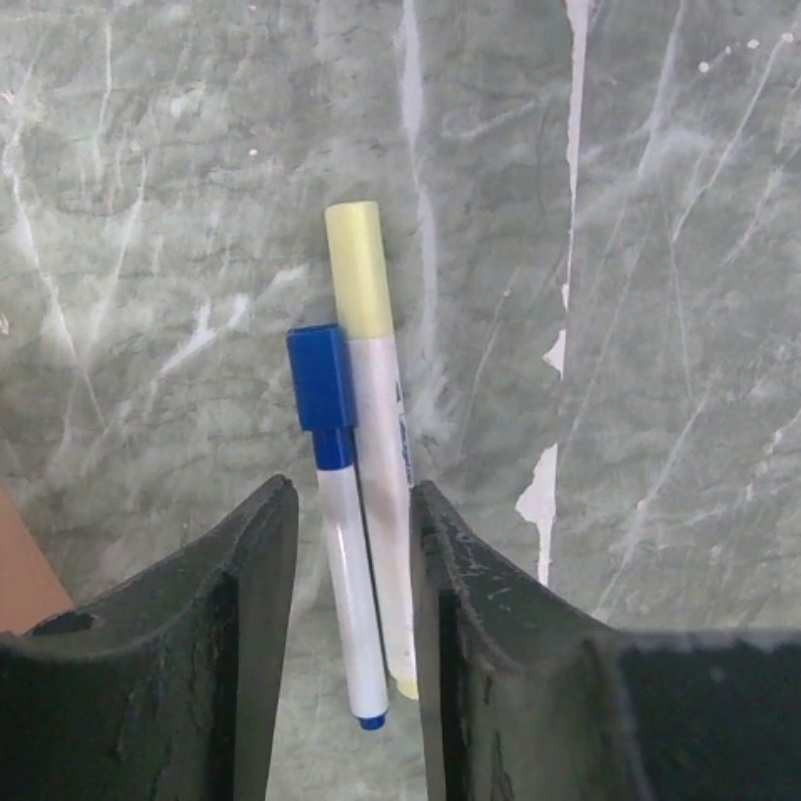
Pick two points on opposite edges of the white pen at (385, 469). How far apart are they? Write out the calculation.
True size ≈ 12.5 cm
Edge pixels: (350, 204), (416, 697)
Size in pixels = √((416 − 350)² + (697 − 204)²) = 497 px
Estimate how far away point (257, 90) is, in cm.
16.2
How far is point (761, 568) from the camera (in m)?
0.20
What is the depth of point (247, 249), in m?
0.17
